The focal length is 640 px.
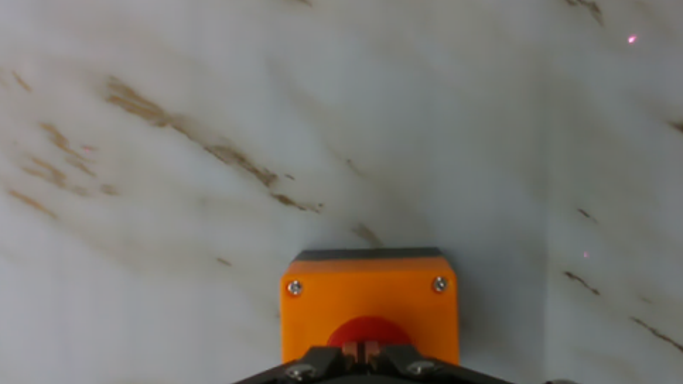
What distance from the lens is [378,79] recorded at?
0.325 metres

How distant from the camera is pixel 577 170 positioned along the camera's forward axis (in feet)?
1.064

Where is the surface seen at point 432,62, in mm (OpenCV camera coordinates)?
(46, -66, 323)

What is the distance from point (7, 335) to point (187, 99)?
0.155 m

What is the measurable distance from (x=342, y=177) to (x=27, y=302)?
176 mm

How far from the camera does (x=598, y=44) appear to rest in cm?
31.9

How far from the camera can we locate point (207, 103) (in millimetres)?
331

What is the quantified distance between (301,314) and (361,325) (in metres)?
0.029

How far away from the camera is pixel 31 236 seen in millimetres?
341

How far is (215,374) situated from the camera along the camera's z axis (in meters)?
0.342

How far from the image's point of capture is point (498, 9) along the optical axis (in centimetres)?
32.0

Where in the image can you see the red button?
[369, 332]

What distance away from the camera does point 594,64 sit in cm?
31.9

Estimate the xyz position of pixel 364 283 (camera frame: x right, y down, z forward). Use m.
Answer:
(0.010, 0.039, 0.274)

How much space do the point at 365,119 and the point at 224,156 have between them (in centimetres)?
7.5
